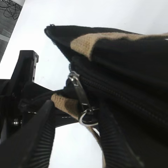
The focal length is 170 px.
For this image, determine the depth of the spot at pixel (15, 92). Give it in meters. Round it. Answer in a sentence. The distance from the camera to the spot at pixel (15, 92) is 0.19 meters.
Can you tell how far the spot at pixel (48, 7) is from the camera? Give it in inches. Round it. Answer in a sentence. The spot at pixel (48, 7) has a depth from the camera of 18 inches.
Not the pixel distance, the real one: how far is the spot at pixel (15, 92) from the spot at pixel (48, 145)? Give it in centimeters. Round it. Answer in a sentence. The real-world distance between the spot at pixel (15, 92) and the spot at pixel (48, 145) is approximately 11 centimeters.
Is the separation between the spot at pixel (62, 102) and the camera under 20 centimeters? Yes.
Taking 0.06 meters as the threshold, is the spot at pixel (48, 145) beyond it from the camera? Yes.
